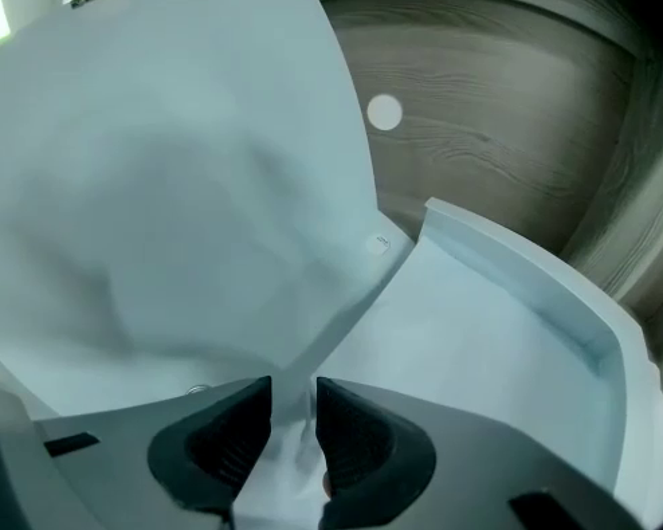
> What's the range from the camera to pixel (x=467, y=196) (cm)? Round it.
26 cm.
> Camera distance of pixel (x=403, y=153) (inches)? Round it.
11 in.
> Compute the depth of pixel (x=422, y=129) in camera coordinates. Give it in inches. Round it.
9 in.
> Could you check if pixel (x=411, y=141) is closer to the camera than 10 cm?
No.
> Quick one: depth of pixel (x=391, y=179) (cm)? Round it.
30 cm.
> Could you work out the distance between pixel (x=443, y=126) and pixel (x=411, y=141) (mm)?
47 mm.
